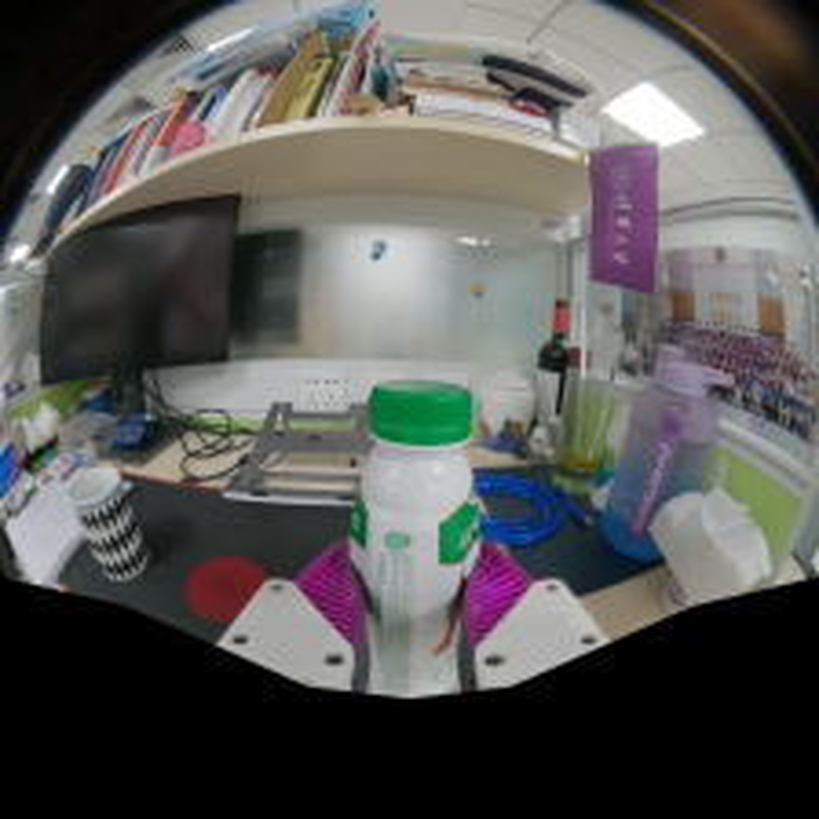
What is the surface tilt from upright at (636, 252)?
0 degrees

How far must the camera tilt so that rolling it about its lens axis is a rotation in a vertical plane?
16 degrees

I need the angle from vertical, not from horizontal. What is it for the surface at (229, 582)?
90 degrees

